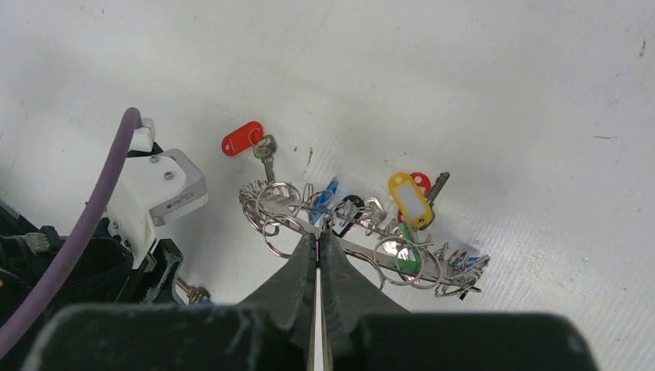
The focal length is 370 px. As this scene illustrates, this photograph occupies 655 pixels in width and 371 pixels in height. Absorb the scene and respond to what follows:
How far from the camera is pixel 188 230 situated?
0.376m

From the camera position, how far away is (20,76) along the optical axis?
47.4cm

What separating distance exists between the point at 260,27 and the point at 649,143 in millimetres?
335

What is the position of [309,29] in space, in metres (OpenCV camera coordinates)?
(-0.017, -0.146, 0.350)

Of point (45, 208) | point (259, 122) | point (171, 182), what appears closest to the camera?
point (171, 182)

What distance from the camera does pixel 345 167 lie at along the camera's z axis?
329 millimetres

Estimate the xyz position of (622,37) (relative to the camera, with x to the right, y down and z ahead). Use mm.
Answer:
(215, -107, 272)

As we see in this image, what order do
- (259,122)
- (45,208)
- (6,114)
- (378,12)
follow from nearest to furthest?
(378,12)
(259,122)
(45,208)
(6,114)

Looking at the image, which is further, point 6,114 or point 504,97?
point 6,114

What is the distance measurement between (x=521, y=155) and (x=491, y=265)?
88 millimetres

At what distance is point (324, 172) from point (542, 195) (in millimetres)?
176

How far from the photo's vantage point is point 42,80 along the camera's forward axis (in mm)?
460

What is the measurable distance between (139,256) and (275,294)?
18.8 cm

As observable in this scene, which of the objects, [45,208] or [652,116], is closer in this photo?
[652,116]

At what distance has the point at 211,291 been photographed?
363mm

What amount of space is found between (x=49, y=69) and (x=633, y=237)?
24.61 inches

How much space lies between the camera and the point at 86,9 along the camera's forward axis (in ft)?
1.458

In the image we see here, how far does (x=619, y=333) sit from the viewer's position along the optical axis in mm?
258

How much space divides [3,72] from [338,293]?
61.5cm

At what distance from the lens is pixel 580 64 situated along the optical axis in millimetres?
279

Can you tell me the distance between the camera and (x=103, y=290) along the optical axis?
0.752 feet

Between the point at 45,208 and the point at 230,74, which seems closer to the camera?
the point at 230,74

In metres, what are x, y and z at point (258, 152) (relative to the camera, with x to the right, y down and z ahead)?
(-0.067, -0.031, 0.355)
